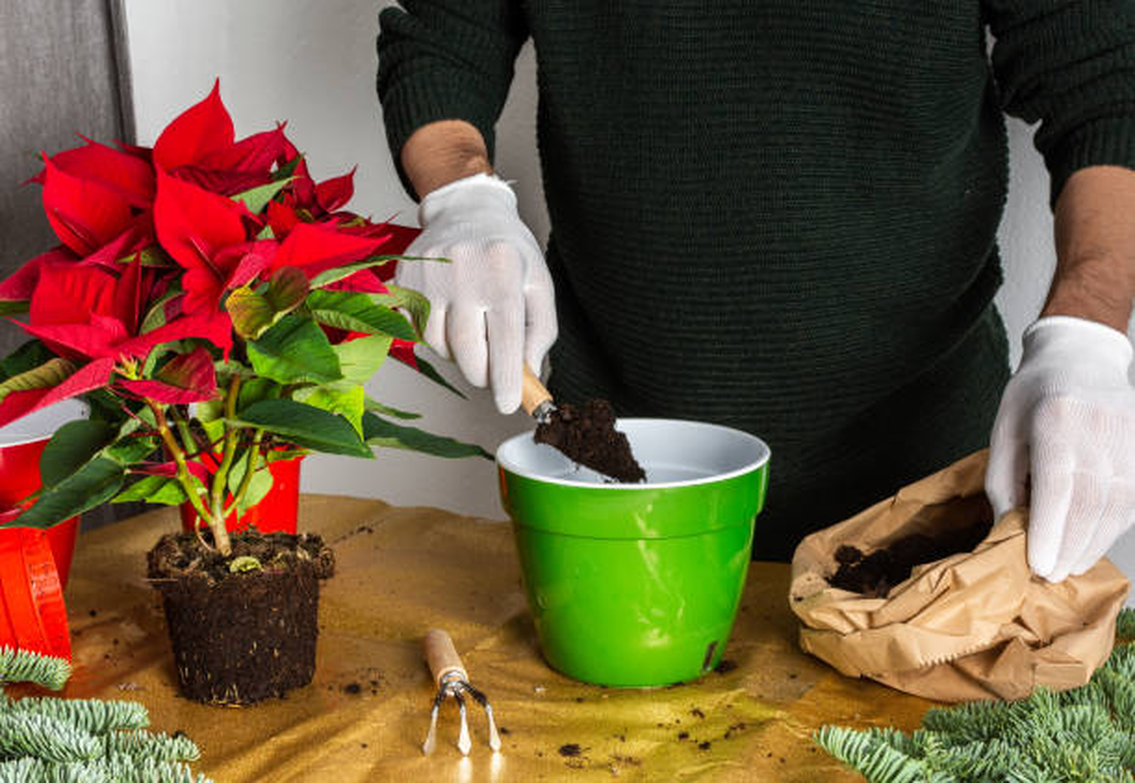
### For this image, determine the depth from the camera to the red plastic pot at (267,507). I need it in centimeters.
Around 130.2 cm

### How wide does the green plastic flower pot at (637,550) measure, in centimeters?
Around 19.6 cm

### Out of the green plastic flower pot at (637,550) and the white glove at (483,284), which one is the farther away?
The white glove

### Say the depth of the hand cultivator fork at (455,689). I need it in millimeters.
Around 1054 mm

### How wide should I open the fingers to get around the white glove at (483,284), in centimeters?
Around 11.7 cm

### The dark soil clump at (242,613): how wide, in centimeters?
Around 11.6 cm

